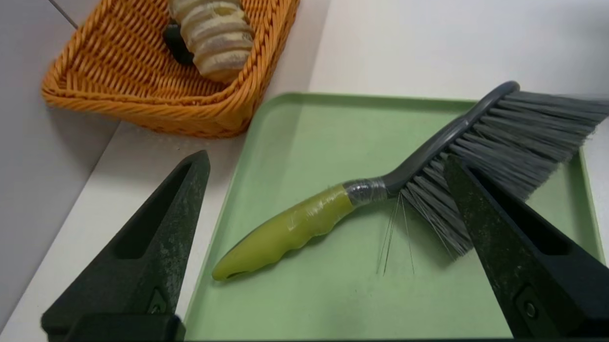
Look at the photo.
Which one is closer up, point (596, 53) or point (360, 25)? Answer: Point (596, 53)
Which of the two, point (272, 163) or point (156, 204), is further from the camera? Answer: Point (272, 163)
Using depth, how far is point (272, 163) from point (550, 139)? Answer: 20.7 centimeters
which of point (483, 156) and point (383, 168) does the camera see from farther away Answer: Point (383, 168)
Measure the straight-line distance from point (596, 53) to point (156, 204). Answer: 37.4 centimeters
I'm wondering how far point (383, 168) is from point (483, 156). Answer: 7.8 centimeters
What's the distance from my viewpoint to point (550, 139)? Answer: 19.8 centimeters
